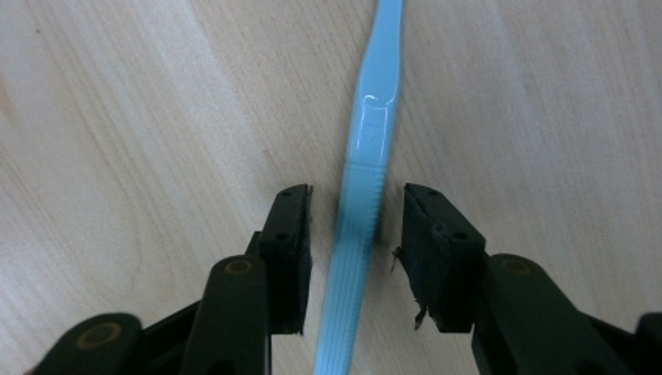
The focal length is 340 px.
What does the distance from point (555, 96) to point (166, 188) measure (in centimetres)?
12.8

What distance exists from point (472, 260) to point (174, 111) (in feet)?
0.318

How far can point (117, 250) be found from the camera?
121 mm

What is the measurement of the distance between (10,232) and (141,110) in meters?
0.069

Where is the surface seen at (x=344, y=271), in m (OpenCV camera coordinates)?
(0.004, 0.028, 0.115)

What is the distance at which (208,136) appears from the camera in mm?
110

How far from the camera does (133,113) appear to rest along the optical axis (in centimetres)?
10.9

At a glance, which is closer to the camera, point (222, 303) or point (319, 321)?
point (222, 303)

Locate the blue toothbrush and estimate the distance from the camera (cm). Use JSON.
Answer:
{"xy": [359, 194], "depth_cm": 10.8}

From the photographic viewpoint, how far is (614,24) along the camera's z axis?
3.86 inches

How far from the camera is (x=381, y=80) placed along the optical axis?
10.0cm

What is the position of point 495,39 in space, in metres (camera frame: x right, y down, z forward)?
(0.049, -0.044, 0.100)

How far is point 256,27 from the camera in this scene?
10.2cm

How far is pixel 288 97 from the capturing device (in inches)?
4.18

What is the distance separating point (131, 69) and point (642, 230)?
0.174m

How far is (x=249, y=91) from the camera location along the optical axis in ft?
0.348

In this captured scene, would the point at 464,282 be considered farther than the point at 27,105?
No

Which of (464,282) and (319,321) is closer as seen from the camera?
(464,282)
